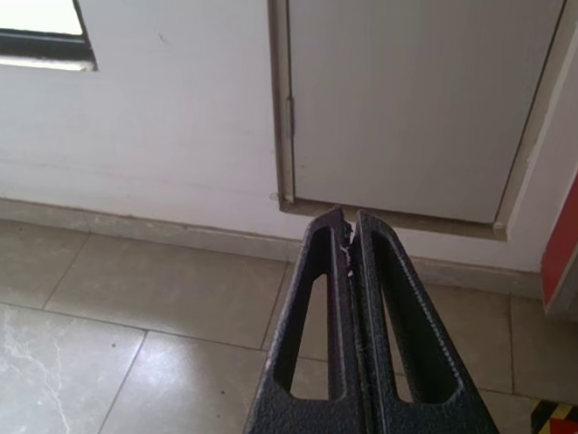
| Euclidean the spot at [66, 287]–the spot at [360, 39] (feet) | 3.2 |
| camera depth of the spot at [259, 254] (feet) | 5.1 |
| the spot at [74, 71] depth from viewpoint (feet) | 4.2 |
